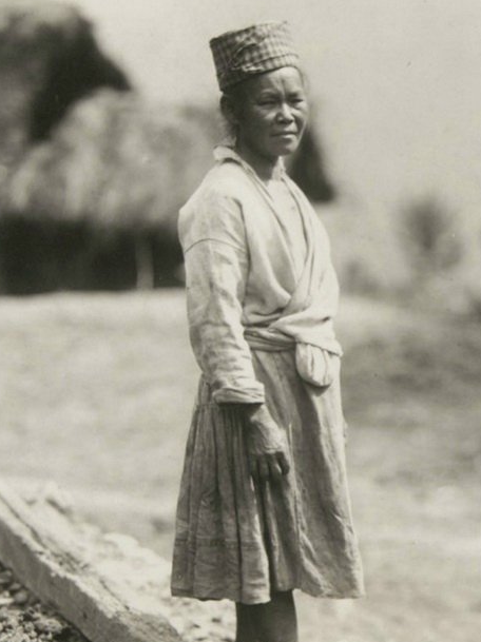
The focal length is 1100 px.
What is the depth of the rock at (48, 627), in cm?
419.1
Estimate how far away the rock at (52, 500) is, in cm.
561.3
